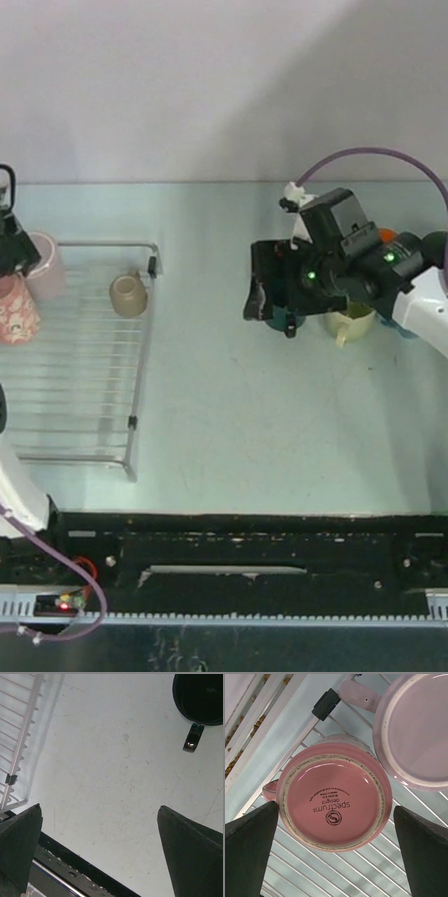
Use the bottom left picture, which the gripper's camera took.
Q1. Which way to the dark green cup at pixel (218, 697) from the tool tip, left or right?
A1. right

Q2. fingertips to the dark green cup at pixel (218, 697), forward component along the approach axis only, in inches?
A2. ~7.5 inches

